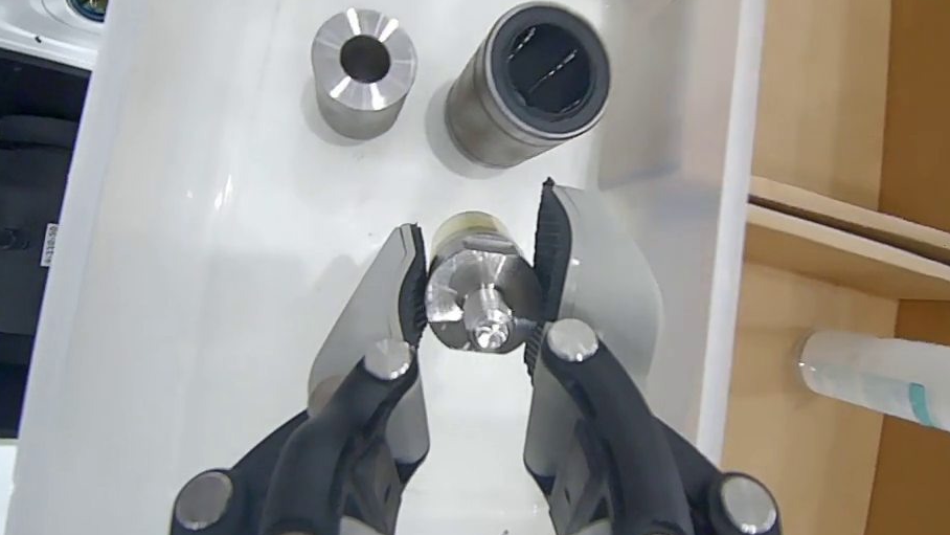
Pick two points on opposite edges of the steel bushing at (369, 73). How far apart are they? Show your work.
Real size ≈ 3.6 cm
Opposite edges: (313, 73), (415, 73)
Size in the image = 415 - 313 = 102 px
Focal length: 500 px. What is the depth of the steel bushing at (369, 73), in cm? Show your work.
Distance from the camera = focal length * real size / size in the image = 500 * 3.6 / 102 = 17.6 cm
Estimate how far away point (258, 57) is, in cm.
22.0
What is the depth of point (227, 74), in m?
0.215
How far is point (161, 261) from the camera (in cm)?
20.4
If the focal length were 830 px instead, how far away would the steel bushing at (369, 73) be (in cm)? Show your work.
Distance from the camera = focal length * real size / size in the image = 830 * 3.6 / 102 = 29.3 cm
